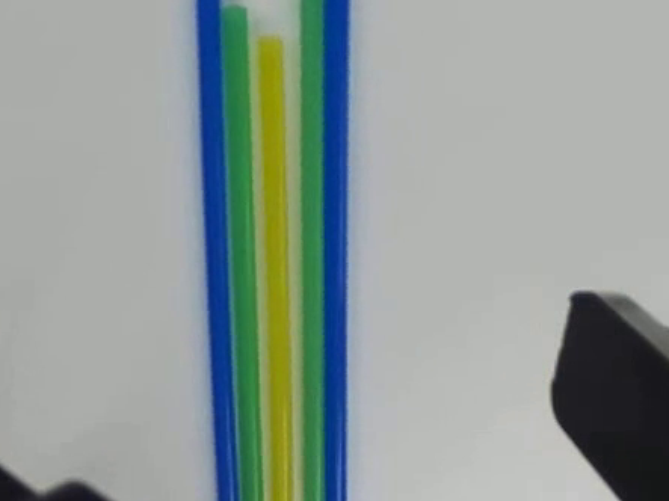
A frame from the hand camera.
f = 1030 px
Input: Pixel (97,227) and pixel (621,439): which one is nearer to the camera? Tell me briefly.
Output: pixel (621,439)
Input: From this vantage point, how far off is pixel (180,237) in cm? Tell me briefly.
Output: Close to 36.8 centimetres.
Input: dist pixel (178,415) to pixel (142,198) in cm? Tell me briefly.
Output: About 8.7 centimetres, straight-line.
Input: Distance of pixel (215,14) from camera < 60 centimetres? Return a boolean.
Output: True
Input: Estimate how far pixel (180,237) lies from pixel (621,439) in the physical scene. (Unit: cm) Tell me briefly.
Output: I'd say 23.0 centimetres.
